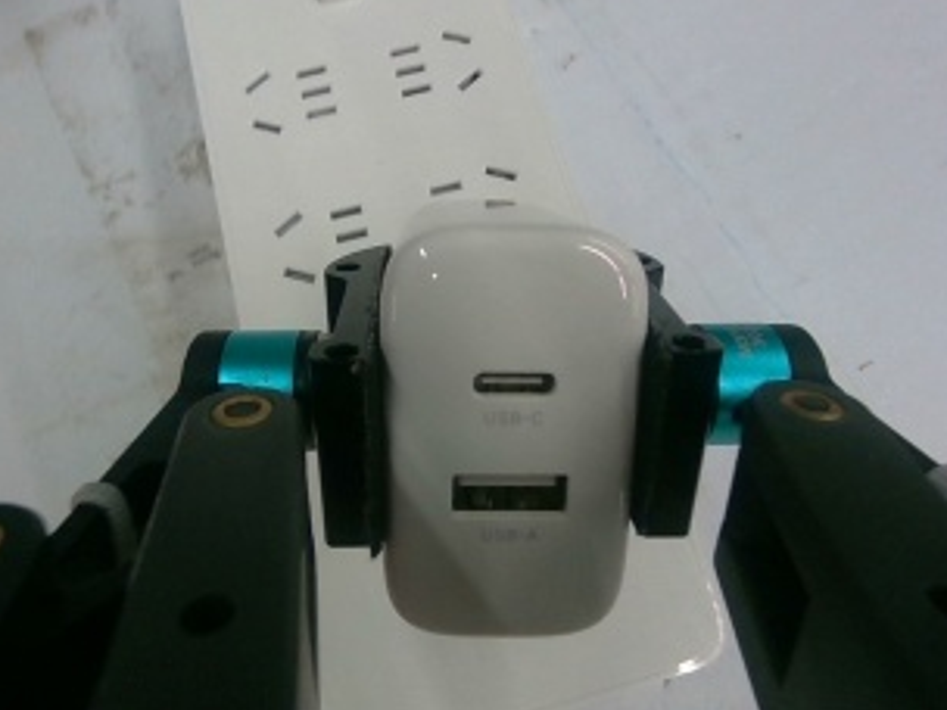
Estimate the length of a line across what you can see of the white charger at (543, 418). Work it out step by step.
True size ~ 3.3 cm
Edge pixels: (387, 418), (633, 418)
Size in pixels = 633 - 387 = 246 px
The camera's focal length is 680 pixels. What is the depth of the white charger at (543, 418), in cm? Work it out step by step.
Depth = focal length * true size / size in pixels = 680 * 3.3 / 246 = 9.1 cm
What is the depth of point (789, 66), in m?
0.207
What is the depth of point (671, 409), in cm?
8.7
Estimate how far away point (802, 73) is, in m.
0.206
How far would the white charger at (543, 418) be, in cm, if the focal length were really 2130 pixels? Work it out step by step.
Depth = focal length * true size / size in pixels = 2130 * 3.3 / 246 = 28.6 cm
